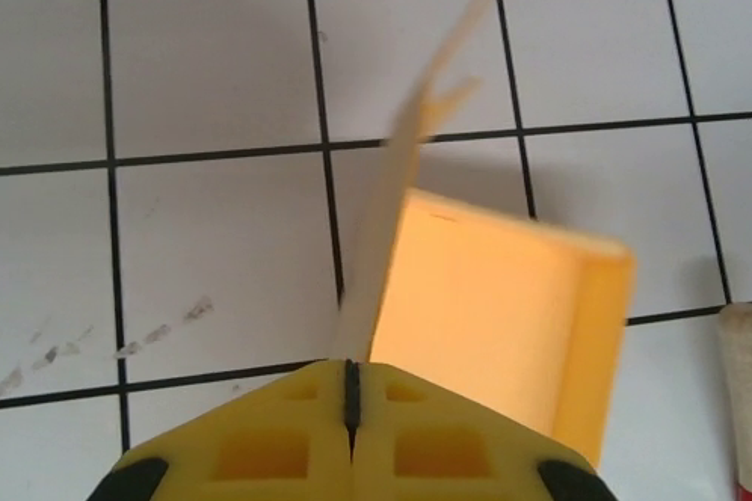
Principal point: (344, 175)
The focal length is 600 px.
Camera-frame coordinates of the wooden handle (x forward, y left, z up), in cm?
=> 25.8, -17.6, -6.7
